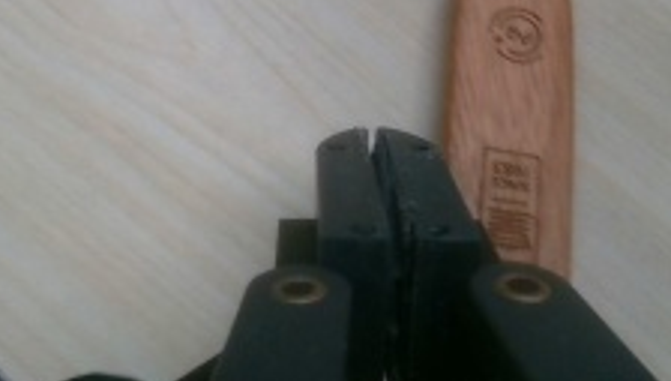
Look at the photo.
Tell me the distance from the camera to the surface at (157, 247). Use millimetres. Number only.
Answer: 119
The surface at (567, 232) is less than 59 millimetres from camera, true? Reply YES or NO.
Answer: NO.
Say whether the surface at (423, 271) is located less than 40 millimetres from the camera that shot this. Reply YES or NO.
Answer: NO.
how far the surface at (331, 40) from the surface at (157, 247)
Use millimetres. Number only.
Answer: 54
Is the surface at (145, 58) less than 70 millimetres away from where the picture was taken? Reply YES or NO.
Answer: NO.
